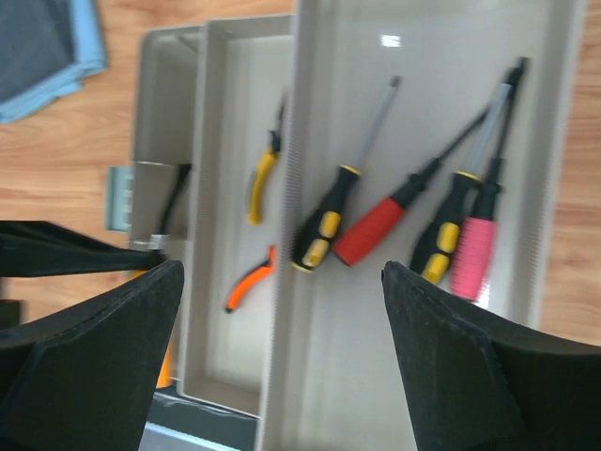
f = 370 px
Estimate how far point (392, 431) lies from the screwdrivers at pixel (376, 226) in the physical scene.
16 cm
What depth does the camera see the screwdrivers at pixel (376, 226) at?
26 cm
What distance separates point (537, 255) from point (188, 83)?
48 cm
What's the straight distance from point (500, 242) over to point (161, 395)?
57 cm
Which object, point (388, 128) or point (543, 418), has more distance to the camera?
point (388, 128)
